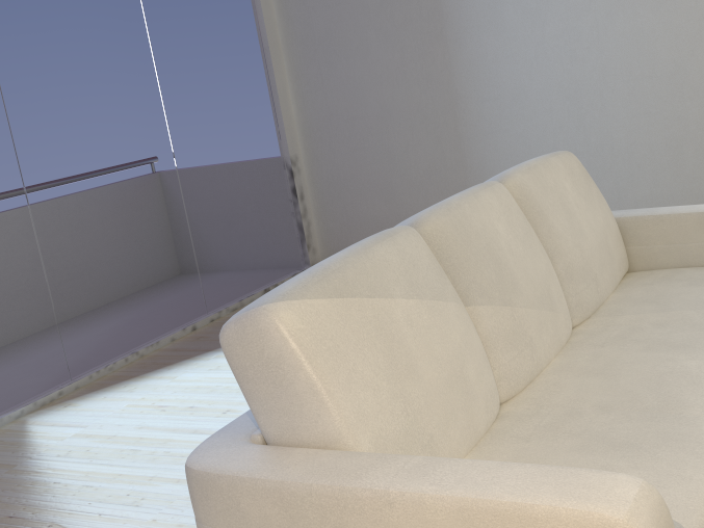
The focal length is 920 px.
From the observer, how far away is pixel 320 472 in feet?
5.24

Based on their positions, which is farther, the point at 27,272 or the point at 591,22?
the point at 591,22

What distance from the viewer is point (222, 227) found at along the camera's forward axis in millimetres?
5409

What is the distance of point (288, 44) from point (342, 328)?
4370 millimetres

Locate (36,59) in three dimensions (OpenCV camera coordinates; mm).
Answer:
(-1456, -949, 4350)

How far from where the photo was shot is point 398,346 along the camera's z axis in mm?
1900

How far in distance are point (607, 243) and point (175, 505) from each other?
1.63 meters

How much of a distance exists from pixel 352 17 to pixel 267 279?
1690mm

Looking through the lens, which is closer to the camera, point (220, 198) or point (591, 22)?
point (591, 22)

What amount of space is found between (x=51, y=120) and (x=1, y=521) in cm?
201

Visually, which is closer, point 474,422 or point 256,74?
point 474,422

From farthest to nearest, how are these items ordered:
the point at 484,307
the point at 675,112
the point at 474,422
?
the point at 675,112 → the point at 484,307 → the point at 474,422

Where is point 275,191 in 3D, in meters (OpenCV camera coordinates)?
(-0.48, -0.46, 5.85)

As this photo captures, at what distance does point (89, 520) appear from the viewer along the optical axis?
9.80ft

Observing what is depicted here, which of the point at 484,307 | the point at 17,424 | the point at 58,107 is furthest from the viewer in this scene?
the point at 58,107

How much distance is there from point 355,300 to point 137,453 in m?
1.89

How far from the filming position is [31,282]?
4.29 metres

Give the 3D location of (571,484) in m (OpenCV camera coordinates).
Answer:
(0.33, 0.33, 1.38)

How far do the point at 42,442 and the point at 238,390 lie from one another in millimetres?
790

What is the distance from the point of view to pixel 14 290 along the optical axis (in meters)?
4.21

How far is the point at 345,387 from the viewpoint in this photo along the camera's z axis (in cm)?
174

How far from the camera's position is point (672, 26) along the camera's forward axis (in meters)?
4.66

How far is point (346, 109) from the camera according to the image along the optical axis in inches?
228
